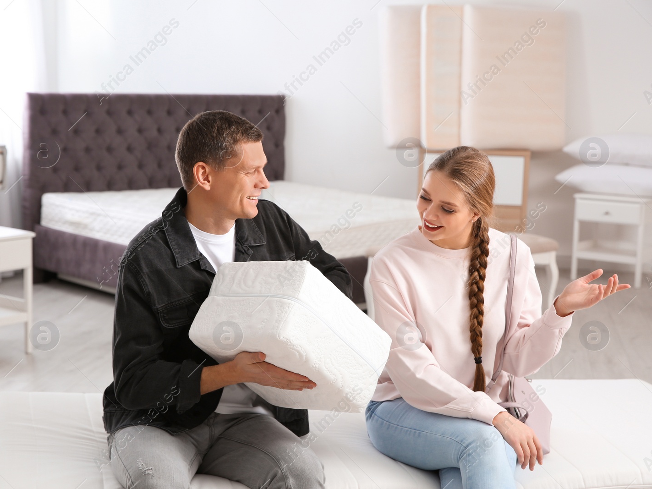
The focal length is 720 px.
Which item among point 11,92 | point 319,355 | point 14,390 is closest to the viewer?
point 319,355

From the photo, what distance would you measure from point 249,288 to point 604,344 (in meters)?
2.35

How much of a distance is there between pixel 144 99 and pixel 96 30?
0.78 metres

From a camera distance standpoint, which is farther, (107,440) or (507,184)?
(507,184)

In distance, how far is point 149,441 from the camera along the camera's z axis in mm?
1335

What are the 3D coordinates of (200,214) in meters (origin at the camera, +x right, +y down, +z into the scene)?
(-0.26, -0.06, 1.49)

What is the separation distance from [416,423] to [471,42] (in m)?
3.35

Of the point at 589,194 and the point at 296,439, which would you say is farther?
the point at 589,194

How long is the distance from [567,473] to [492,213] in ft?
1.84

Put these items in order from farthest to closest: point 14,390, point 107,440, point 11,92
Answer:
1. point 11,92
2. point 14,390
3. point 107,440

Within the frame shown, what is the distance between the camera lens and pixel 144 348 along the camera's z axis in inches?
52.6

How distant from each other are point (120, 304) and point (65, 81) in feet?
13.1

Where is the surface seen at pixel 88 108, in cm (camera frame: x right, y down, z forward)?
(-139, -80, 420)

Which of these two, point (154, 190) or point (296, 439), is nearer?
point (296, 439)

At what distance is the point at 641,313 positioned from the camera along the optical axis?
12.1 ft

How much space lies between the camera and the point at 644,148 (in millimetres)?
4290

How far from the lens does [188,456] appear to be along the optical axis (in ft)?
4.50

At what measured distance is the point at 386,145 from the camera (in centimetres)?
466

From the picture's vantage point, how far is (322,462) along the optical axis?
148cm

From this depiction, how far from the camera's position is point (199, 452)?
1417mm

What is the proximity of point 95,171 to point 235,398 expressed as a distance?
10.1ft

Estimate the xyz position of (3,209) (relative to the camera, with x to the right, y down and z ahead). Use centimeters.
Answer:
(-189, -21, 419)

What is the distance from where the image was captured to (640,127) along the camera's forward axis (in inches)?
182
